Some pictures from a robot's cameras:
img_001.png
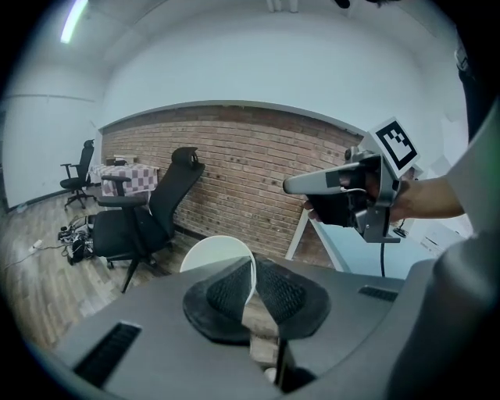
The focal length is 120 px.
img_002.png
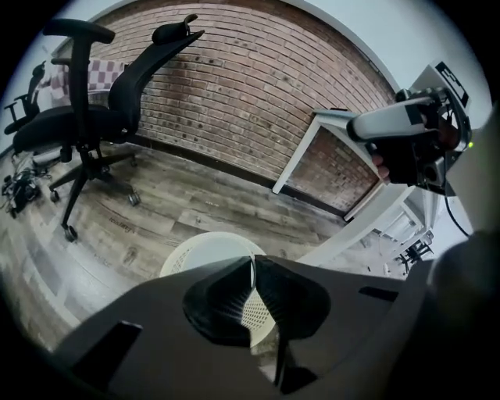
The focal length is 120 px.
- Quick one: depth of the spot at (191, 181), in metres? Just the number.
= 0.766
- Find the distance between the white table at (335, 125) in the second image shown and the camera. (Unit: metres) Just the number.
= 0.479
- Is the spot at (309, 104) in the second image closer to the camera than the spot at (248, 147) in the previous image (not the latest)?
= Yep
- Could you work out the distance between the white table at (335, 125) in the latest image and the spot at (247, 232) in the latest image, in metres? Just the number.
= 0.755
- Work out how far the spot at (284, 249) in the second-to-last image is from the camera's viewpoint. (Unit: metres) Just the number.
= 1.110
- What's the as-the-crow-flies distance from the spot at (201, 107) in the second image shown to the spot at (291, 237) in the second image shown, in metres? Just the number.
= 1.116
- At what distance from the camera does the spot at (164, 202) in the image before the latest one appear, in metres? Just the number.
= 0.769
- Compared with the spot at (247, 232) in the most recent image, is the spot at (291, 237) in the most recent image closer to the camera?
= Nope
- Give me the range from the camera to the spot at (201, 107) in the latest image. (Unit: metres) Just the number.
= 0.685
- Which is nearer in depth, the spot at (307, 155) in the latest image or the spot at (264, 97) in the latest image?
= spot at (264, 97) in the latest image
